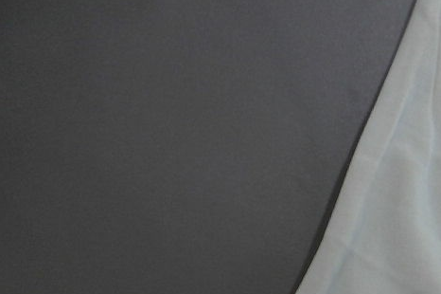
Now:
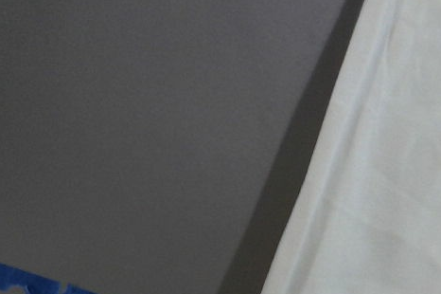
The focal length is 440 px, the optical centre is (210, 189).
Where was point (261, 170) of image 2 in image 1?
[300, 238]
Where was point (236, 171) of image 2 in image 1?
[272, 239]
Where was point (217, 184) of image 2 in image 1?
[251, 254]
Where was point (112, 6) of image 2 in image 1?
[139, 61]
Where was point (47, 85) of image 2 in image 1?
[68, 146]
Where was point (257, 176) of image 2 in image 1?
[296, 246]
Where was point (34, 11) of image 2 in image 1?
[56, 67]
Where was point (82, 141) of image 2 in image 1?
[105, 207]
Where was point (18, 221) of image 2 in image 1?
out of view
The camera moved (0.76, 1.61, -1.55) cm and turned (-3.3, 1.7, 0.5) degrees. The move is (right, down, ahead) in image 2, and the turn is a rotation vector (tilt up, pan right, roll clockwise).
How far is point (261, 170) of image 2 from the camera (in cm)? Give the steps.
Same point in image 1: (300, 238)
Lens distortion: small
Corrected for the turn = (300, 238) rotated by (3.3, -1.7, -0.5) degrees = (286, 212)
Shift in y = 212 - 170 = 42 px
Pixels from centre = 212 - 189 = 23 px
Depth = (focal length · move down - pixels from centre · move ahead) / shift = (440 · 1.61 - 23 · (-1.55)) / 42 = (708.4 - (-35.65)) / 42 = 744.05 / 42 = 17.7 cm
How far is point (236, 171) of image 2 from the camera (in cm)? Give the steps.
Same point in image 1: (272, 239)
Lens distortion: small
Corrected for the turn = (272, 239) rotated by (3.3, -1.7, -0.5) degrees = (259, 213)
Shift in y = 213 - 171 = 42 px
Pixels from centre = 213 - 189 = 24 px
Depth = (focal length · move down - pixels from centre · move ahead) / shift = (440 · 1.61 - 24 · (-1.55)) / 42 = (708.4 - (-37.2)) / 42 = 745.6 / 42 = 17.8 cm
